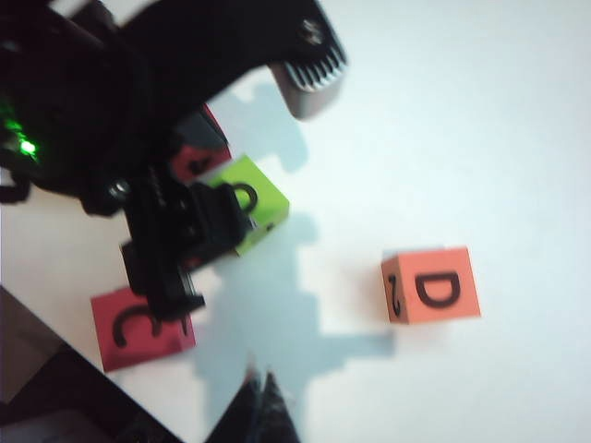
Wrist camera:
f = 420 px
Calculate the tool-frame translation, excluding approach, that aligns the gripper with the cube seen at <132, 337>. The alignment correction needed for the cube seen at <132, 337> in the gripper frame is 0.104 metres to the left and 0.128 metres down.
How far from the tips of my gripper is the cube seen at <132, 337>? 0.210 metres away.
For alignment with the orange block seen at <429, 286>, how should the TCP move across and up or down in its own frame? Go 0.095 metres to the right and 0.111 metres down.
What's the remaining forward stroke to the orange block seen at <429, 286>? Approximately 0.166 metres.
